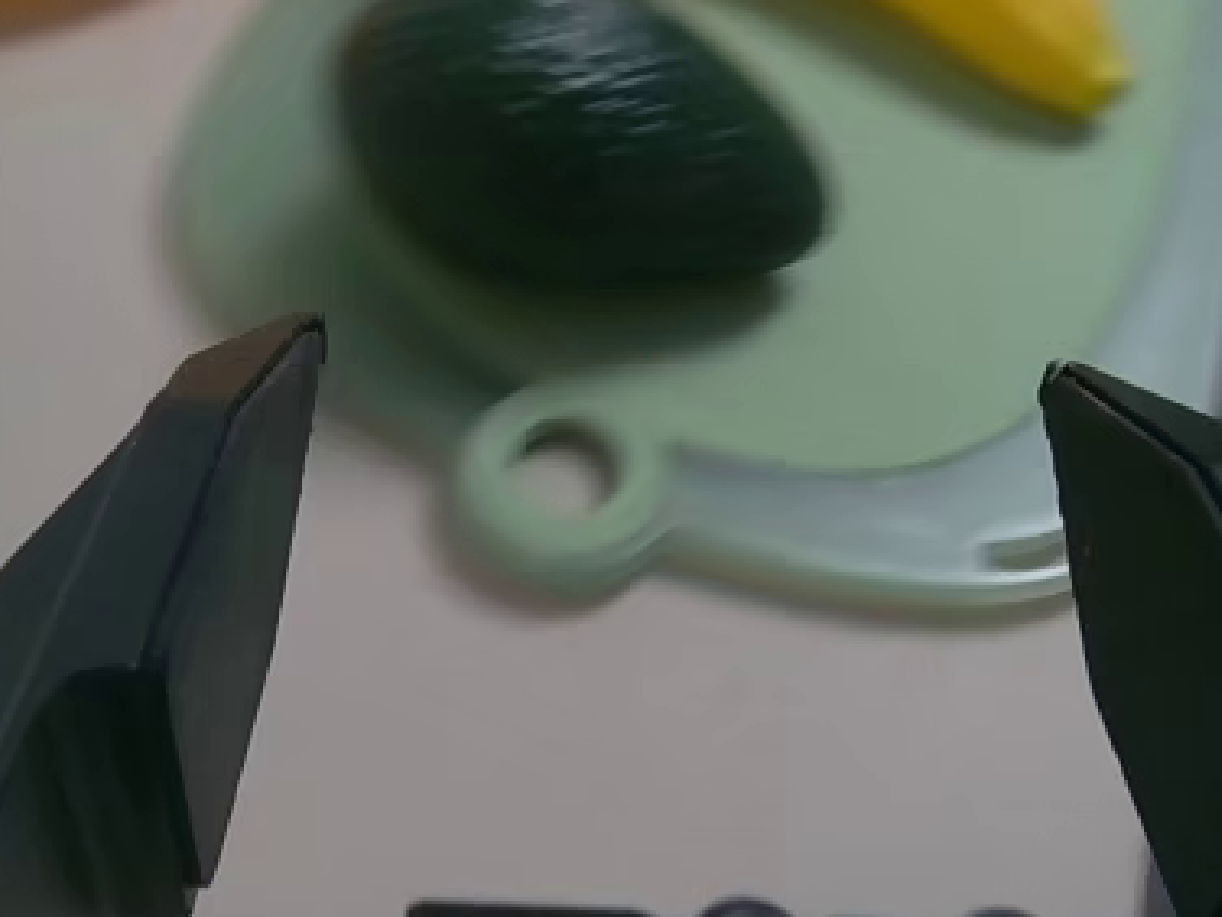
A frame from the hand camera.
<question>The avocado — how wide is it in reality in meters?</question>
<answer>0.053 meters</answer>
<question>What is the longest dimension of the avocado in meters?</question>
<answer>0.082 meters</answer>
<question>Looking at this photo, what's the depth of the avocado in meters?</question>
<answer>0.202 meters</answer>
